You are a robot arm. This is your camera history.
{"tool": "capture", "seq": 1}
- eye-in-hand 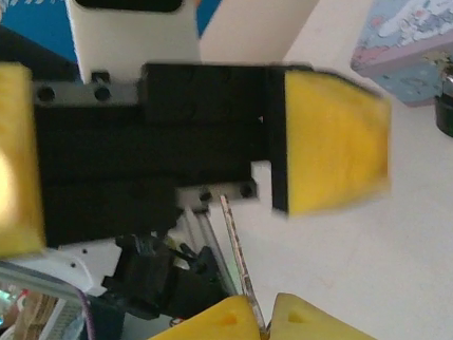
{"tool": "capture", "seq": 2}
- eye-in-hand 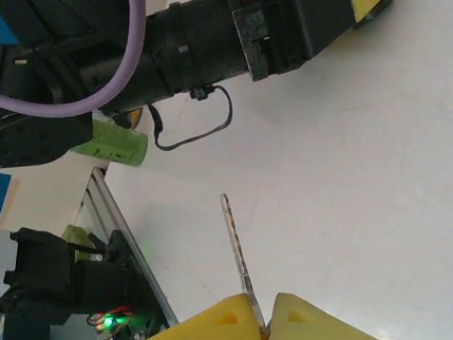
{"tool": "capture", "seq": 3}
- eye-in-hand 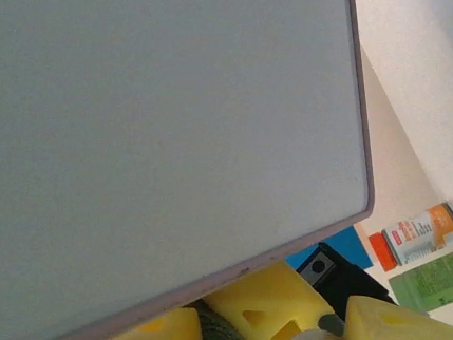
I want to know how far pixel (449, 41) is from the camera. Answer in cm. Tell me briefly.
The depth is 23.9 cm.

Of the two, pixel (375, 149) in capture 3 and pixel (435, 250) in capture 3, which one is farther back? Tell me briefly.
Pixel (375, 149) in capture 3, by depth.

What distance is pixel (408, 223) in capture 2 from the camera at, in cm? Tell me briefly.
Roughly 22.8 cm.

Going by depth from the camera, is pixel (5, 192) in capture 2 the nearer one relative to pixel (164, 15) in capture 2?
no

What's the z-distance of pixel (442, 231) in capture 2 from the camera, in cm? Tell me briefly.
Somewhere near 21.1 cm.

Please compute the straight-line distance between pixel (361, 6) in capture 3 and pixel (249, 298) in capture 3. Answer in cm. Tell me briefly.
Somewhere around 42.2 cm.

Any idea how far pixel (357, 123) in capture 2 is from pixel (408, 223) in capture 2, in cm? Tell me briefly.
Close to 8.0 cm.

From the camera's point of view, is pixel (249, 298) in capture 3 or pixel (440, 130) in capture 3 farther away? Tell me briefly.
Pixel (440, 130) in capture 3 is further away.

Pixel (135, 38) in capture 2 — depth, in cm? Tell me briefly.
About 21.7 cm.

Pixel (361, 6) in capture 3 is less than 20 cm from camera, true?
no

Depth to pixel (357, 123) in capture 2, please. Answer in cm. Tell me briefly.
About 27.7 cm from the camera.

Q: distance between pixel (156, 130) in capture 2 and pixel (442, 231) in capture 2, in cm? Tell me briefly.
Looks like 41.9 cm.

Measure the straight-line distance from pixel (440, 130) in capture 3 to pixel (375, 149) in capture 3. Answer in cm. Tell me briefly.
26.5 cm

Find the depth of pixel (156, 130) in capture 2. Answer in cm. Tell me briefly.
56.5 cm or so.

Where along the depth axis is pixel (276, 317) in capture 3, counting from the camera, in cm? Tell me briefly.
Roughly 11.0 cm from the viewpoint.

